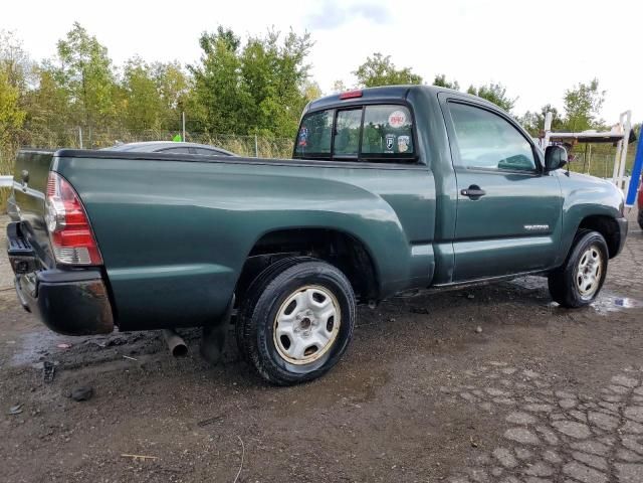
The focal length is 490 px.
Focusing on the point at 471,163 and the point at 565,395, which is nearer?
the point at 565,395

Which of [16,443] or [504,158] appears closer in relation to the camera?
[16,443]

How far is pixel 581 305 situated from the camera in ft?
15.4

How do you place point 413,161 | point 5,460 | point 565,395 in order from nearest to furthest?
point 5,460, point 565,395, point 413,161

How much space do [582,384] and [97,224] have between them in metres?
3.00

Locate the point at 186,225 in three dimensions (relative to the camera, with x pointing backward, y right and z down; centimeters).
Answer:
(-242, -67, -8)

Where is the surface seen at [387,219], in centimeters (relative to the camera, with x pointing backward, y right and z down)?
(-312, 42, -14)

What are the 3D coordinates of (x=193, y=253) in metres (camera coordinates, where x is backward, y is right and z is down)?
(-2.48, -0.65, 0.06)

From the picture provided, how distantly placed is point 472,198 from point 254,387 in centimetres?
204

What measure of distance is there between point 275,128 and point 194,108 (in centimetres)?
475

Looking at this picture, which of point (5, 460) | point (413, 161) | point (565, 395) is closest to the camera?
point (5, 460)

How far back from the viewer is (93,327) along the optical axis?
7.70 feet

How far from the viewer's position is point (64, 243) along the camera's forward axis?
2.22 metres

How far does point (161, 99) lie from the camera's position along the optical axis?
106 feet

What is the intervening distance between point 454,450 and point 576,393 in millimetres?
1096

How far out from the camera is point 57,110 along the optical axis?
74.1 ft

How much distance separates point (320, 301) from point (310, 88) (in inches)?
1646

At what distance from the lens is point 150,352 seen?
11.5ft

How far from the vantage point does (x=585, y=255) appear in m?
4.63

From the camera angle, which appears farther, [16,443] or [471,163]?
[471,163]

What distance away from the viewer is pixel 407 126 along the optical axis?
3584 millimetres

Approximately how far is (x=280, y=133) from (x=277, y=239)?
20620mm

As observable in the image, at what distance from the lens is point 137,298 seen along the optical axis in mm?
2396
